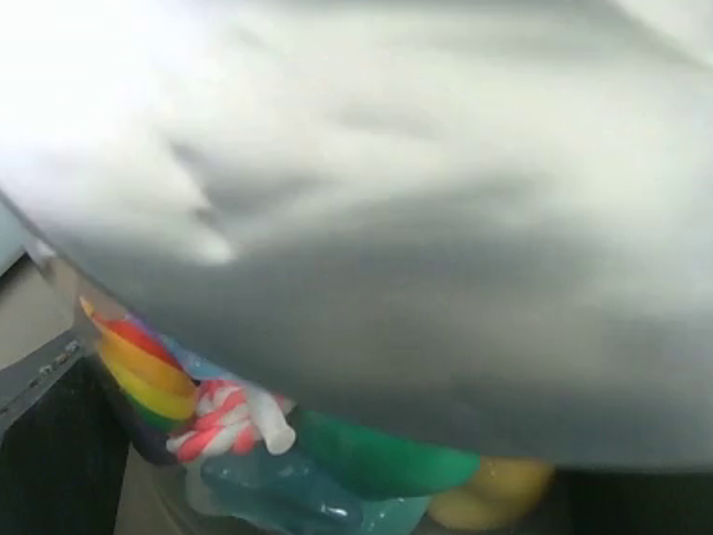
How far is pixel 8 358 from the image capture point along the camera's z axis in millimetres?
149

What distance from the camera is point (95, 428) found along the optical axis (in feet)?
0.388

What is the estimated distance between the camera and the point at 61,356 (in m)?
0.113

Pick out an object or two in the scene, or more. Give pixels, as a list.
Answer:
- candies [292,460]

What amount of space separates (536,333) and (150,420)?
0.169ft

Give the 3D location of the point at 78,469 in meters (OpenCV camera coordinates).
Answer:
(-0.042, 0.031, 0.112)

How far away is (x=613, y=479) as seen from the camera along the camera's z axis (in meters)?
0.111

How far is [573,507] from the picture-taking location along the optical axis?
13.1 centimetres

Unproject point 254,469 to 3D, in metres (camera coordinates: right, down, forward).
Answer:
(-0.012, 0.025, 0.091)

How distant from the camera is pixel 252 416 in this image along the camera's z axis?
0.089 metres

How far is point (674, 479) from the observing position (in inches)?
3.58

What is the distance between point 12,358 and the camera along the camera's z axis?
0.489 ft
